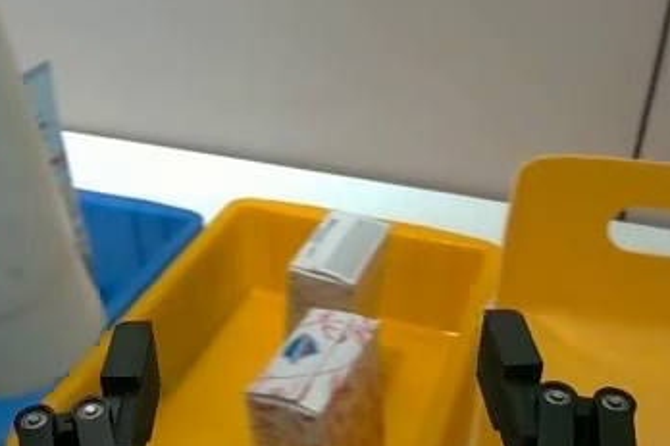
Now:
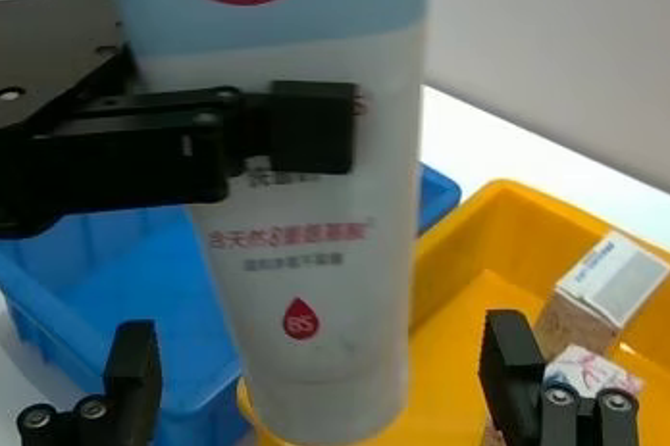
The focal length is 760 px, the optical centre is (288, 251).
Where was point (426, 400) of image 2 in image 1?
[218, 417]
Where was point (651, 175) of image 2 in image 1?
[374, 173]
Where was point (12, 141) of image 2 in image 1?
out of view
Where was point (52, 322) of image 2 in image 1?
out of view
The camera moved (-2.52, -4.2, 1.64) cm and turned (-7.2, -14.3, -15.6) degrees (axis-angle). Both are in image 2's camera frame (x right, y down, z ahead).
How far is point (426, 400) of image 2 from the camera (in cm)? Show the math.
Same point in image 1: (218, 417)
Lens distortion: small
Without the rotation = (218, 417) rotated by (7.2, 14.3, 15.6) degrees = (378, 321)
Shift in y = 321 - 400 = -79 px
Pixels from centre = 321 - 251 = 70 px
Depth = (focal length × move down - pixels from centre × move ahead) / shift = (760 × (-4.2) - 70 × 1.64) / (-79) = (-3192 - 114.8) / (-79) = -3306.8 / (-79) = 41.9 cm
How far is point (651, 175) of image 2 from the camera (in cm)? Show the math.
Same point in image 1: (374, 173)
Lens distortion: small
Without the rotation = (374, 173) rotated by (7.2, 14.3, 15.6) degrees = (611, 123)
Shift in y = 123 - 175 = -52 px
Pixels from centre = 123 - 251 = -128 px
Depth = (focal length × move down - pixels from centre × move ahead) / shift = (760 × (-4.2) - (-128) × 1.64) / (-52) = (-3192 - (-209.92)) / (-52) = -2982.08 / (-52) = 57.3 cm
